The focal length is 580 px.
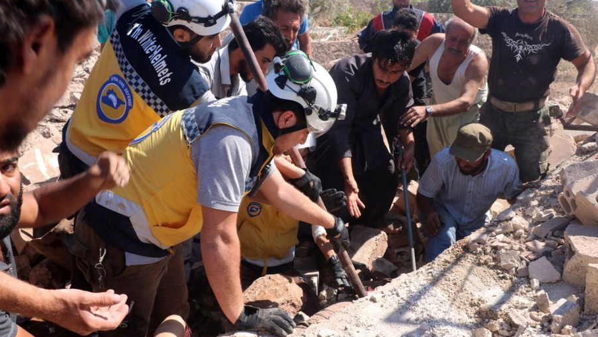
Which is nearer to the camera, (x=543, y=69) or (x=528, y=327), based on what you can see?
(x=528, y=327)

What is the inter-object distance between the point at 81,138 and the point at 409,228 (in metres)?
2.82

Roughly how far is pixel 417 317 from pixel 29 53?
97.9 inches

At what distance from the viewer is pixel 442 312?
10.0 ft

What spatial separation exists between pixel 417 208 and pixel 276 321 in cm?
261

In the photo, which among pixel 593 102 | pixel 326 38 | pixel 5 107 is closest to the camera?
pixel 5 107

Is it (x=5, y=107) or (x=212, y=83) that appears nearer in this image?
(x=5, y=107)

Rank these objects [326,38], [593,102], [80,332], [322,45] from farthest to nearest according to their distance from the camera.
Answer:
[326,38]
[322,45]
[593,102]
[80,332]

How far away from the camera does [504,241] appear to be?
3.62m

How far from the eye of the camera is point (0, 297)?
1977mm

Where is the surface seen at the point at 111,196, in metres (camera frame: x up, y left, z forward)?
(-0.14, 0.92, 2.84)

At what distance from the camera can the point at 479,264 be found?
3.48m

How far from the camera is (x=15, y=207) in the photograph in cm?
231

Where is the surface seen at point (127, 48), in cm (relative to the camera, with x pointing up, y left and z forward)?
(66, 95, 322)

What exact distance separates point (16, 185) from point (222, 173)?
84cm

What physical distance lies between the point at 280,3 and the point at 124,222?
8.35 ft

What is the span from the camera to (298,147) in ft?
14.3

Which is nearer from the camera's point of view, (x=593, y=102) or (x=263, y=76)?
(x=263, y=76)

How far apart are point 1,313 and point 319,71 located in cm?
181

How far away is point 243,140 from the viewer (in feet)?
8.45

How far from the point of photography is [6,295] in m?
2.00

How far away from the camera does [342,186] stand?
4.82 m

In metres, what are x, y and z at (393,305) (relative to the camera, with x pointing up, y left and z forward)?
(-0.74, -0.51, 3.15)
